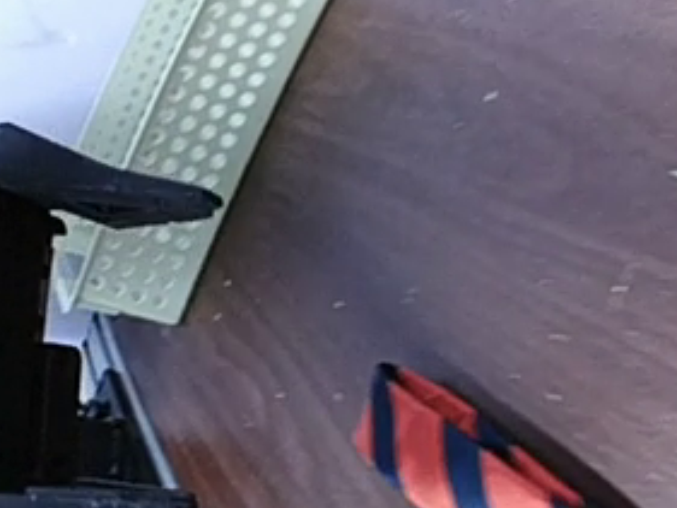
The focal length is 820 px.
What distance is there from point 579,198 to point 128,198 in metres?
0.160

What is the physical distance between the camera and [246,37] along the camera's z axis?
530 millimetres

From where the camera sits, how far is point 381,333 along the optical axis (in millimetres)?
370

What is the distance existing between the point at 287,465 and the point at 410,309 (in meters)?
0.109

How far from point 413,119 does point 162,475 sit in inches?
11.42

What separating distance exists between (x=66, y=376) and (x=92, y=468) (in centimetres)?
29.5

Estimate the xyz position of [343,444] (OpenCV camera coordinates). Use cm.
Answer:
(0.1, 8.6, 36.6)

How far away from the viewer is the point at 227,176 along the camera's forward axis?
557 mm

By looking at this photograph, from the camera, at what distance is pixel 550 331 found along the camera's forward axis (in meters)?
0.283

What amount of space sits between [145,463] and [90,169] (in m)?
0.362

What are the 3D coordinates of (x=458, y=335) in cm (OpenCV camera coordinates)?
(4.8, 3.3, 32.5)

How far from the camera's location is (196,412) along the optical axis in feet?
1.676

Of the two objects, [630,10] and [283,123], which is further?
[283,123]

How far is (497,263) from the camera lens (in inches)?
12.56

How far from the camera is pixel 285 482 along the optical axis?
39.8 cm

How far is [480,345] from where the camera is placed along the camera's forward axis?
0.311 m

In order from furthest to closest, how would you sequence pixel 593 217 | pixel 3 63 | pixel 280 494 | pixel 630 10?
pixel 3 63
pixel 280 494
pixel 630 10
pixel 593 217

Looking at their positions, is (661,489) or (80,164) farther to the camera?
(80,164)

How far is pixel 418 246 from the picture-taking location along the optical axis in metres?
0.367

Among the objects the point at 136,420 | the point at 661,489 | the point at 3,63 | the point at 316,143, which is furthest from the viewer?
the point at 3,63

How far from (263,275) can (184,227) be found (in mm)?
92

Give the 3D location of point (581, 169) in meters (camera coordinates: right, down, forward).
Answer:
(0.091, -0.033, 0.298)

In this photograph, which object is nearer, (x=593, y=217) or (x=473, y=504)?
(x=473, y=504)
